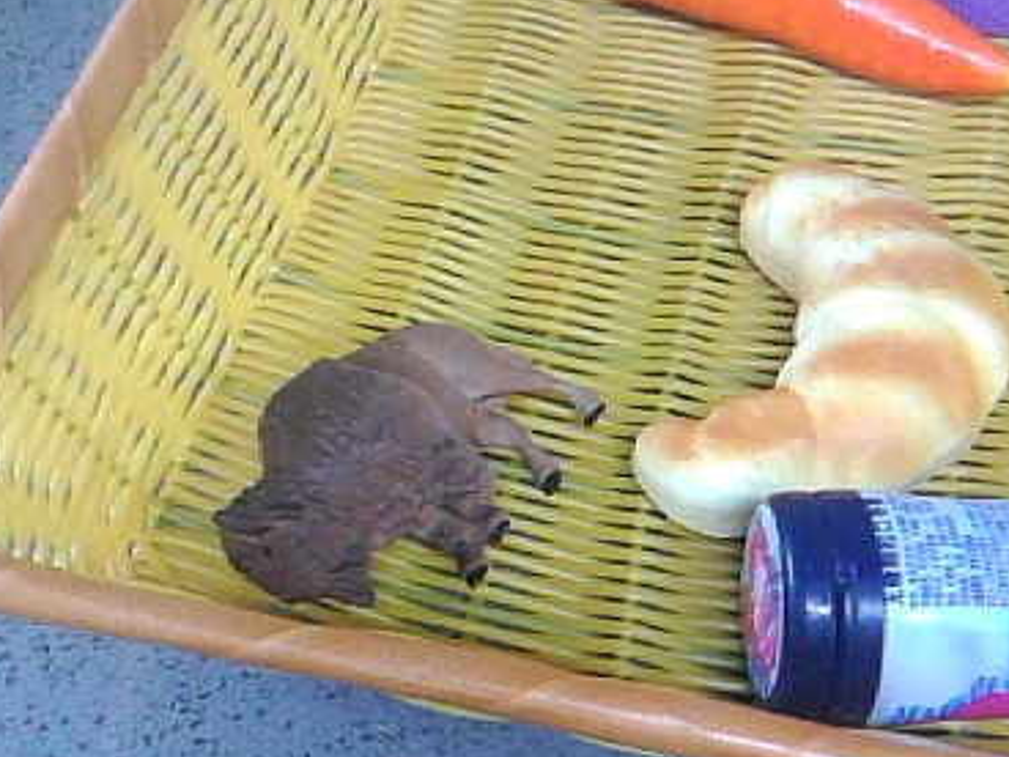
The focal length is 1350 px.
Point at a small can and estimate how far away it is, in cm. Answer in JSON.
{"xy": [895, 607], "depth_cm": 25.6}
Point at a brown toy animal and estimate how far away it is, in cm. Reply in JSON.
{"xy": [371, 440], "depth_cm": 28.8}
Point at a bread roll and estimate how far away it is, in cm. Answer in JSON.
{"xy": [889, 385], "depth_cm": 29.5}
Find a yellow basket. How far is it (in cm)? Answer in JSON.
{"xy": [322, 141], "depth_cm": 37.1}
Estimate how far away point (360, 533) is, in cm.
28.6
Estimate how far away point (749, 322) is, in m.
0.347
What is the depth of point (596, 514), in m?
0.312
